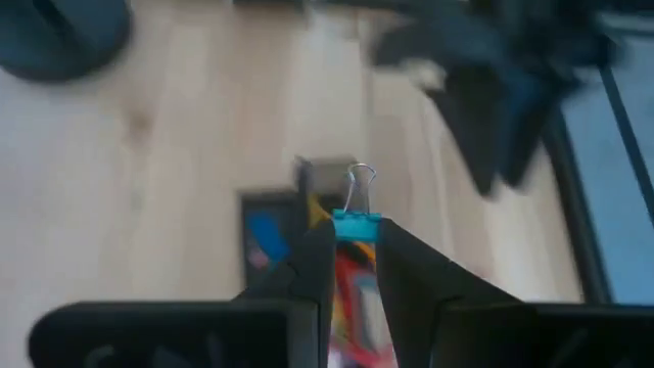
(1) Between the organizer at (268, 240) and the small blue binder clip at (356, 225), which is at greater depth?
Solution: Probably the organizer.
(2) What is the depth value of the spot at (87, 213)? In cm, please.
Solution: Depth: 32 cm.
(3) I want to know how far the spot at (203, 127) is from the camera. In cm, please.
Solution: Maybe 37 cm.
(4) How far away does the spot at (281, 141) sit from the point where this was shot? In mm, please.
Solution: About 372 mm from the camera.
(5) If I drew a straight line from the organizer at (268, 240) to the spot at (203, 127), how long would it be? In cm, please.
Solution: I'd say 15 cm.
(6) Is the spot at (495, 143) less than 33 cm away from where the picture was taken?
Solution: Yes
